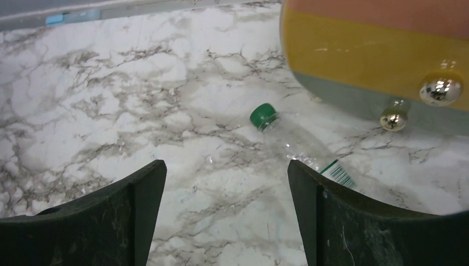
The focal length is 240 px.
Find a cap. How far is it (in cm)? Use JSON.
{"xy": [262, 116], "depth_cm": 29.9}
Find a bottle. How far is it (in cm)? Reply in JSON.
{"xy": [292, 143], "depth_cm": 30.8}
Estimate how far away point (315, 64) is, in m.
0.20
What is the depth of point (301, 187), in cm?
12.4
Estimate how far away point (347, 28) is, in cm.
14.9
